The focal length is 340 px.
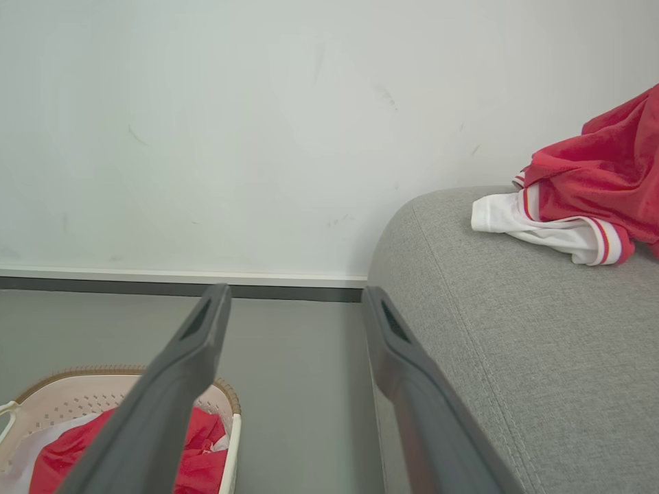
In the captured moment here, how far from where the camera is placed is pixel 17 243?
2.221 ft

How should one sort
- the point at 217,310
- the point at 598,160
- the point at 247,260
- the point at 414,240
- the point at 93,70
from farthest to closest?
1. the point at 247,260
2. the point at 93,70
3. the point at 414,240
4. the point at 598,160
5. the point at 217,310

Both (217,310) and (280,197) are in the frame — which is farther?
(280,197)

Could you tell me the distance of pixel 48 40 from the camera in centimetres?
48.5

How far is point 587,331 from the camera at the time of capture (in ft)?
0.794

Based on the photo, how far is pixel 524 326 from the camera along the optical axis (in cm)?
25.8

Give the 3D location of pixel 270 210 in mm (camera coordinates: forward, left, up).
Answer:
(645, 115, 69)

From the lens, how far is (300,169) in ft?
1.982

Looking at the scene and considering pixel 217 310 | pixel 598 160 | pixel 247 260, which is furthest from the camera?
pixel 247 260

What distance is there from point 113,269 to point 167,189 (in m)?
0.261

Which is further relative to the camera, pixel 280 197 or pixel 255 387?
pixel 280 197

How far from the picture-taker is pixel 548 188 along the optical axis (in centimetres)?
33.4

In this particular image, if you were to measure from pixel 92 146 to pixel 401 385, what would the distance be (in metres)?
0.698

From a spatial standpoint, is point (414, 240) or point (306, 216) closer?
point (414, 240)

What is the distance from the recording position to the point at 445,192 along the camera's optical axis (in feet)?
1.562

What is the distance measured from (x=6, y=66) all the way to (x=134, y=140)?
226 millimetres

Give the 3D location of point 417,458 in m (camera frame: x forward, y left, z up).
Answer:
(0.065, -0.018, -0.042)

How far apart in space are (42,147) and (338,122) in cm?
53.5

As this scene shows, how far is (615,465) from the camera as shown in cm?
17.3

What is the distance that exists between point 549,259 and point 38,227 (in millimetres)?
888

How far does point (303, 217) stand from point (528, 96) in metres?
0.409

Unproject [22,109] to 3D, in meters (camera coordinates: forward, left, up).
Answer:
(0.534, 0.529, 0.241)

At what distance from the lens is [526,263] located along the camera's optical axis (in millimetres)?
311
